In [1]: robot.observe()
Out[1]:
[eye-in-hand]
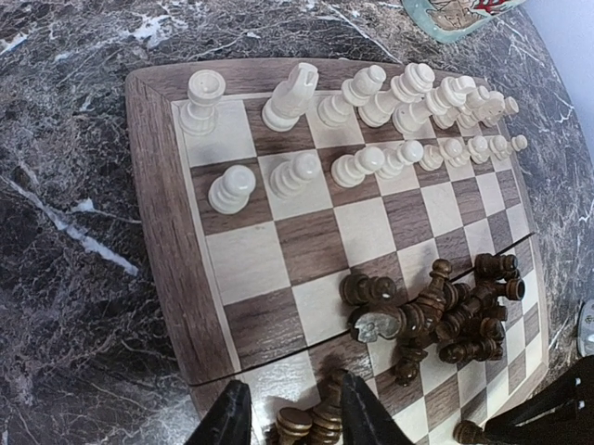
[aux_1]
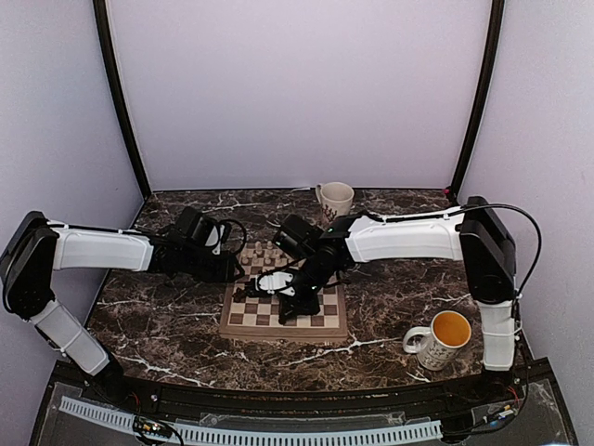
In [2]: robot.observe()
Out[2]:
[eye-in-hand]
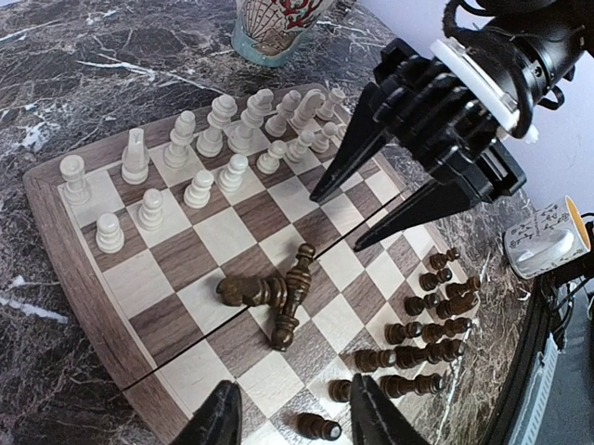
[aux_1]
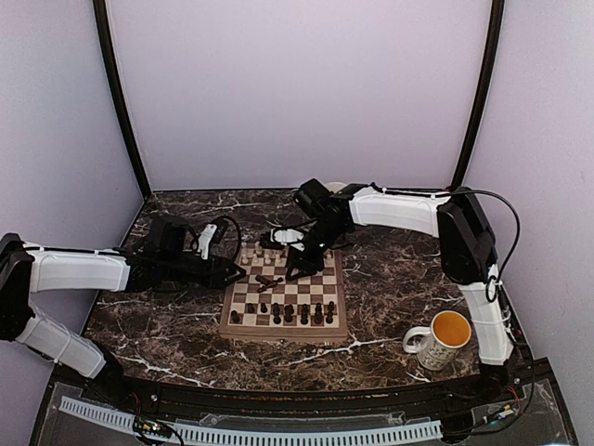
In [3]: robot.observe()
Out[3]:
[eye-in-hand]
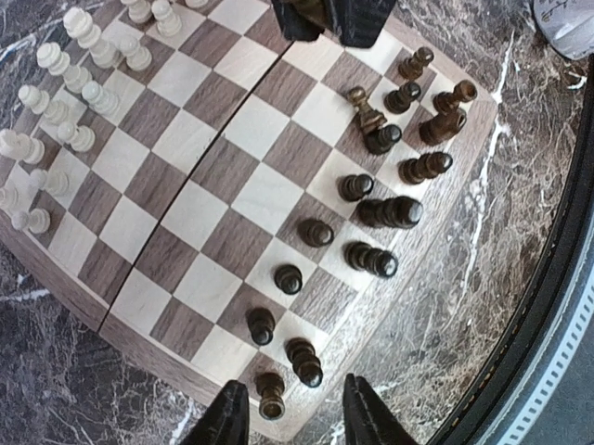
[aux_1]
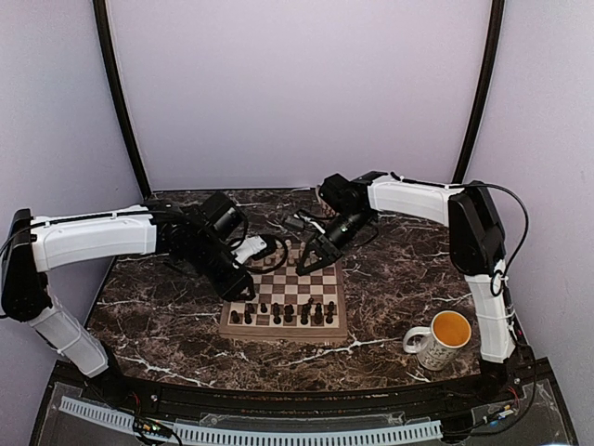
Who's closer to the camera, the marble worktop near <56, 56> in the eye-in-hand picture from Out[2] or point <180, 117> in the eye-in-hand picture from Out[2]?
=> Point <180, 117> in the eye-in-hand picture from Out[2]
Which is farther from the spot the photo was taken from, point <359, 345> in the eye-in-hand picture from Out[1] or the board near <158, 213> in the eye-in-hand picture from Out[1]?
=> Point <359, 345> in the eye-in-hand picture from Out[1]
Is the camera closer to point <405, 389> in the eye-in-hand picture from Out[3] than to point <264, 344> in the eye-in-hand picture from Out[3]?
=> No
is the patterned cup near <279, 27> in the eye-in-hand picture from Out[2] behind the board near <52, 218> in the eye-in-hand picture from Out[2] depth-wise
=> Yes
